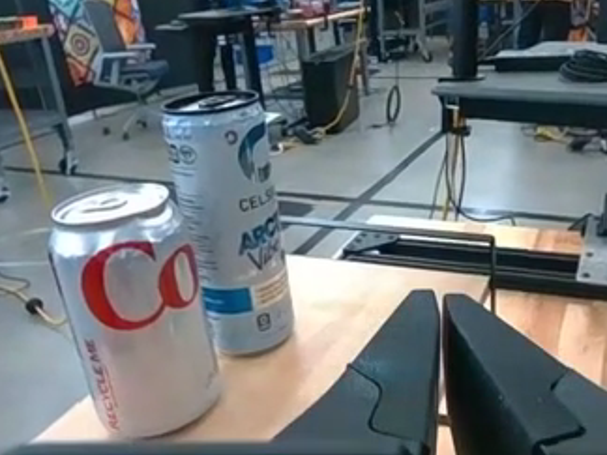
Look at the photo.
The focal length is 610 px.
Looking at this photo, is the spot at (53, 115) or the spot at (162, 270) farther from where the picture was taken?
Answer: The spot at (53, 115) is further away.
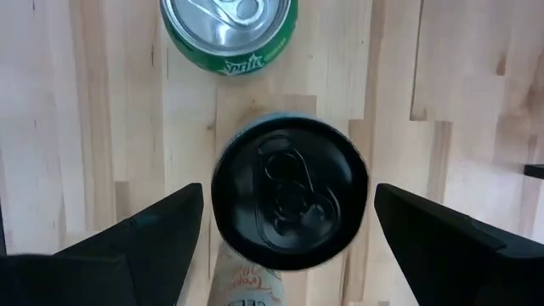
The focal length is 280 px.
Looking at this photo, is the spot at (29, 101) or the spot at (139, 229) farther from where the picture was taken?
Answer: The spot at (29, 101) is further away.
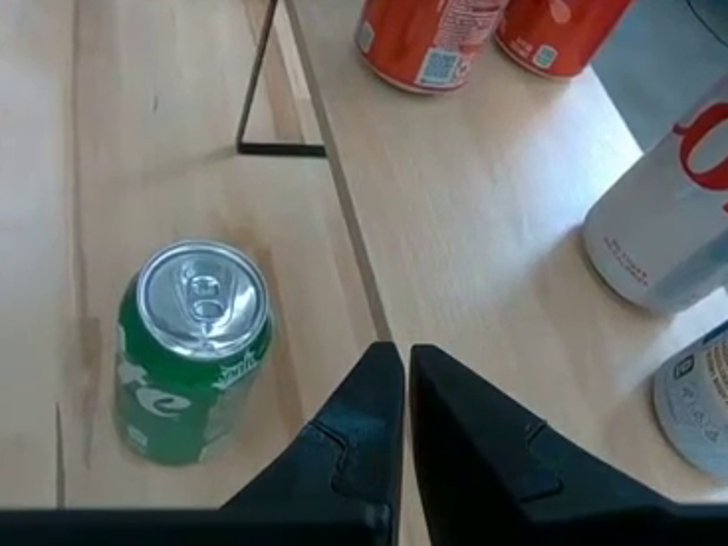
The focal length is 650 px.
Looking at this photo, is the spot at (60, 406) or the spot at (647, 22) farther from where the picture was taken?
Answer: The spot at (647, 22) is further away.
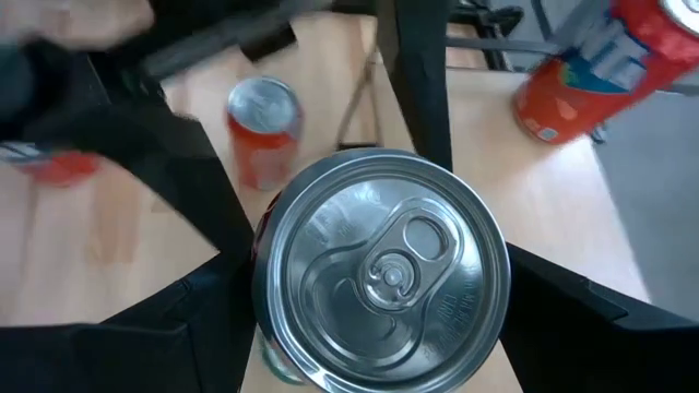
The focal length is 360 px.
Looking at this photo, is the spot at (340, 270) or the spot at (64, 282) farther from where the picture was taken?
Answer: The spot at (64, 282) is further away.
